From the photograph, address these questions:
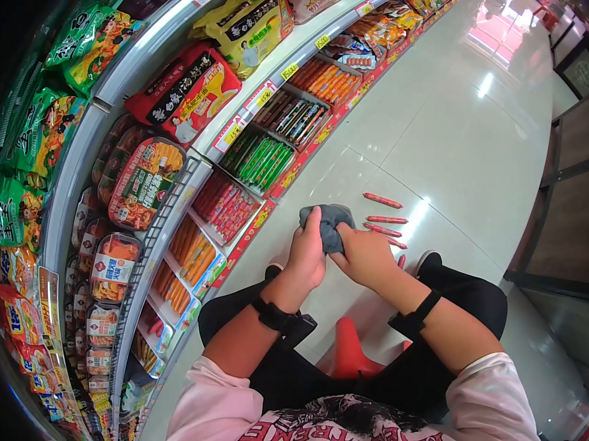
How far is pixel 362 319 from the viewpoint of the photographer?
32.45 inches

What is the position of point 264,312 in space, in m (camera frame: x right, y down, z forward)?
(-0.050, 0.146, 0.339)

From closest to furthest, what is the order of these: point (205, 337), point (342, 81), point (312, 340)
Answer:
point (205, 337) → point (342, 81) → point (312, 340)

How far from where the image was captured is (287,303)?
1.142 ft

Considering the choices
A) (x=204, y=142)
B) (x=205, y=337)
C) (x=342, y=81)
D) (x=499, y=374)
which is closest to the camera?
(x=499, y=374)

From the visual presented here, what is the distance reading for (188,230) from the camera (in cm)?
81.9

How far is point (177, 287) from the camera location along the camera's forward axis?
0.845 meters

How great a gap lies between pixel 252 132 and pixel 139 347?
3.768 feet

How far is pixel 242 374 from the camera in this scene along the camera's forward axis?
0.319 metres

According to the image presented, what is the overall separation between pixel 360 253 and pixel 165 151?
17.18 inches

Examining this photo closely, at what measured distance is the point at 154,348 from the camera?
0.788 metres

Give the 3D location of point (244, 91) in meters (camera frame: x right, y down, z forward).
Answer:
(-0.120, -0.295, 0.452)

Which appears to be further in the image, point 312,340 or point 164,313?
point 312,340

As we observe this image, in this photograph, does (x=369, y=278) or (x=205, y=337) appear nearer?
(x=369, y=278)

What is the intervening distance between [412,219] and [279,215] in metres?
0.584

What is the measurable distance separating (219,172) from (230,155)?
7.6 cm

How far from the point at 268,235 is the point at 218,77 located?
0.670 m

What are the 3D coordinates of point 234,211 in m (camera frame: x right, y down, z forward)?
(-0.217, -0.032, 0.802)

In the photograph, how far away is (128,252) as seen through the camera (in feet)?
1.461

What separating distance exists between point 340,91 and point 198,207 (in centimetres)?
69.2

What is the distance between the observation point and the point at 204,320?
43.5 centimetres

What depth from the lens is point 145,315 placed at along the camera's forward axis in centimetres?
90.0
